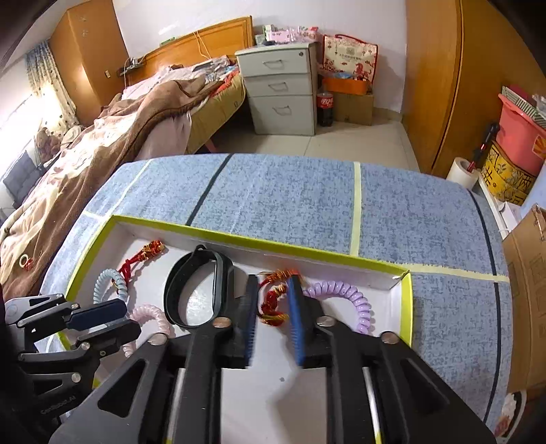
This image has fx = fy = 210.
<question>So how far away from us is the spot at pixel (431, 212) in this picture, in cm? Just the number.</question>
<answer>16.0</answer>
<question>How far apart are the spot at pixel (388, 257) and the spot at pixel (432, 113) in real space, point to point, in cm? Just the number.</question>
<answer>95.6</answer>
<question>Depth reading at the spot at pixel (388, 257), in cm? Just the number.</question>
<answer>14.6</answer>
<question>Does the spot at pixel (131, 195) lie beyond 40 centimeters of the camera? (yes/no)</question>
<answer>no</answer>
